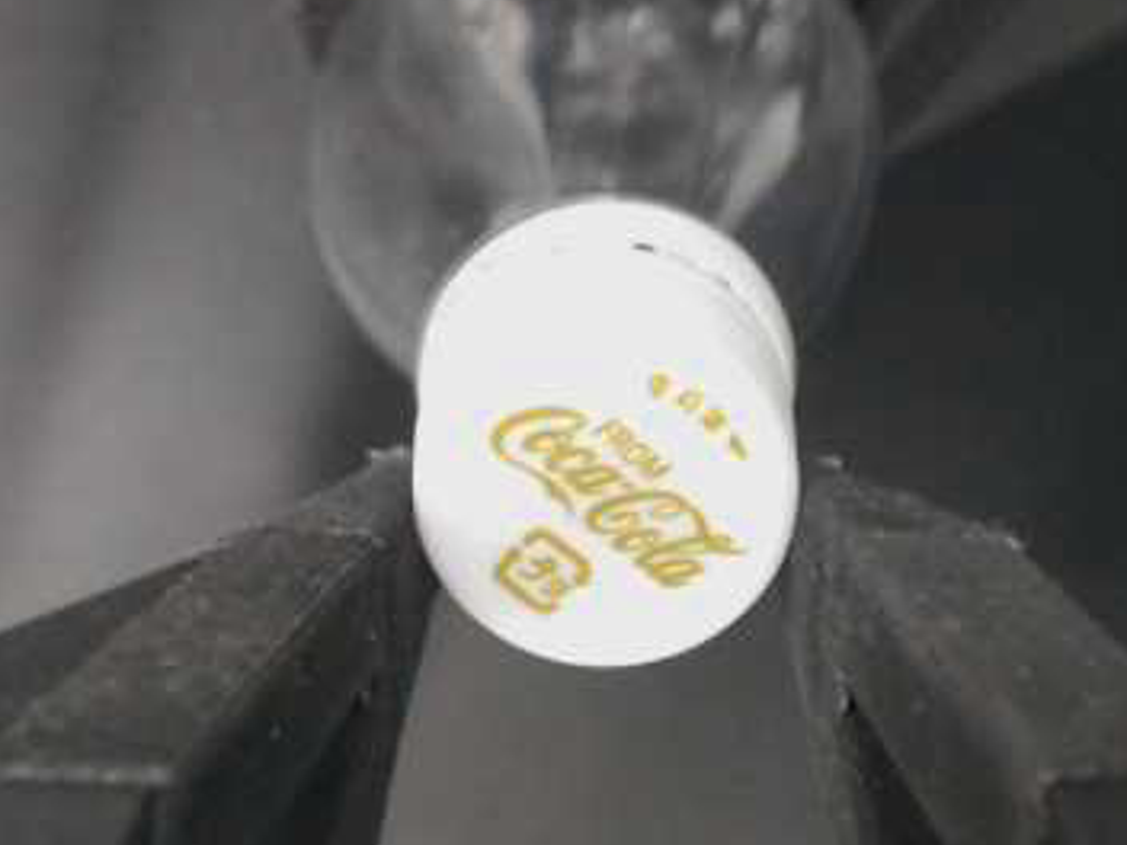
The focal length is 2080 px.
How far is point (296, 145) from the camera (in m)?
0.36
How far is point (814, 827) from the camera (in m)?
0.43
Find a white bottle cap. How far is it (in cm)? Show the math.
Pixel: (606, 481)
Endpoints: (605, 200), (605, 664)
Size in pixels = 664 - 200 = 464 px
Actual size: about 4.1 cm
Depth = focal length * actual size / size in pixels = 2080 * 4.1 / 464 = 18.4 cm
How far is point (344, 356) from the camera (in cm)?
38.2
